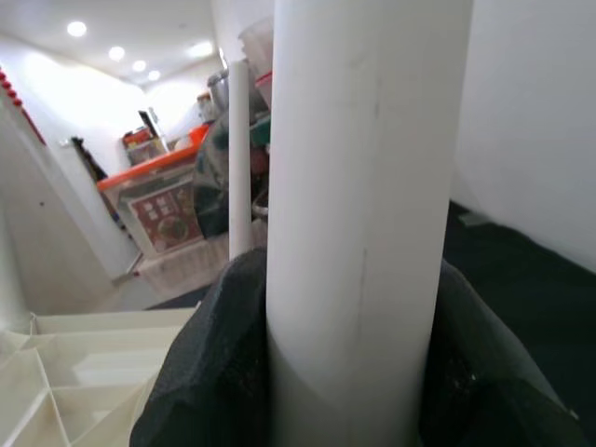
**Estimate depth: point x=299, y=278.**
0.061 m

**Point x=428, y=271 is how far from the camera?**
0.061 m

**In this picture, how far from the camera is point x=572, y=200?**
0.467 m

